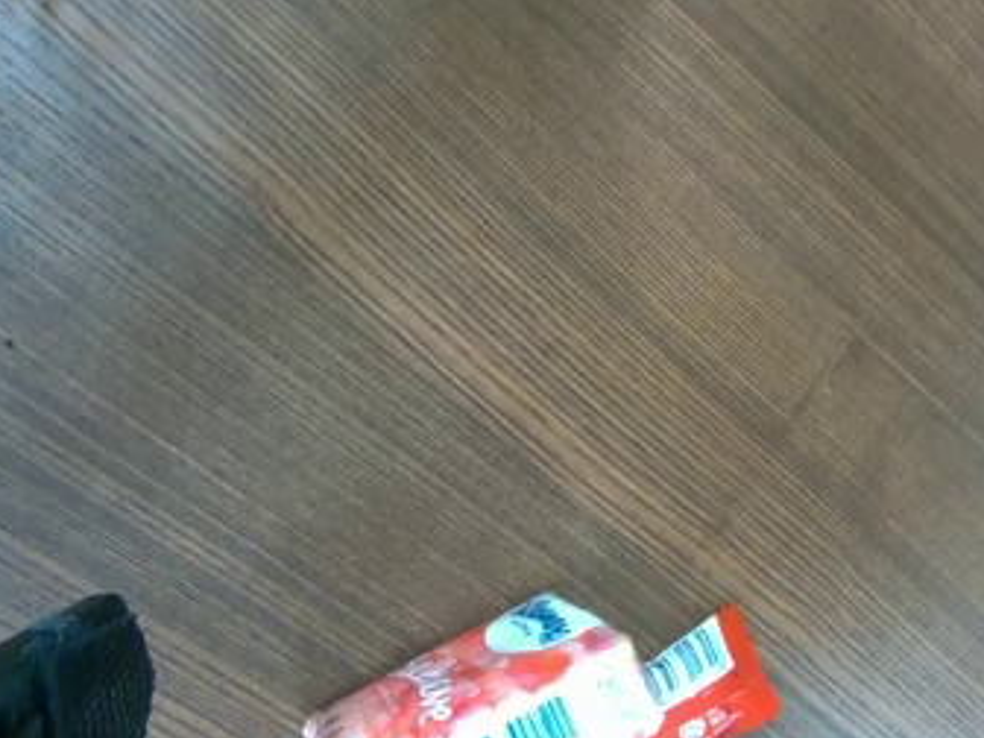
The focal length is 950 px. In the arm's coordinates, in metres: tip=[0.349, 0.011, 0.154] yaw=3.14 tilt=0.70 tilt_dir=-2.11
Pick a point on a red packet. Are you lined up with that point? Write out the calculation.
Red packet: at (716, 692)
Spot straight below the gripper: (367, 517)
Error right in the image ~ 0.098 m
Error up in the image ~ -0.051 m
Image right, in the arm's axes = (cos(yaw), sin(yaw)) = (cos(3.14), sin(3.14)) = (-1.000, 0.002)
Image up, in the arm's axes = (-sin(yaw), cos(yaw)) = (-0.002, -1.000)
Move = error right * image right + error up * image up = 0.098 * (-1.000, 0.002) + (-0.051) * (-0.002, -1.000) = (-0.098, 0.051) m
Target = tip + move = (0.349, 0.011) + (-0.098, 0.051) = (0.251, 0.062) m
Distance to move = sqrt((-0.098)**2 + 0.051**2) = 0.110 m
Lined up (within 0.02 m)? 0.110 >= 0.02, so no
